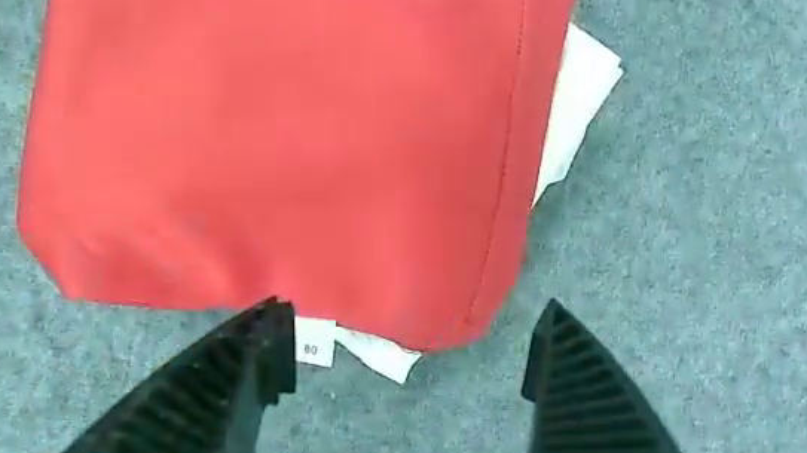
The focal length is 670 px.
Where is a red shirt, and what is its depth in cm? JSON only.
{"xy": [275, 121], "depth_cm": 21.2}
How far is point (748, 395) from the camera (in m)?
0.353
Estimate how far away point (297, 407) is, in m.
0.296
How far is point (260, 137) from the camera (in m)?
0.212
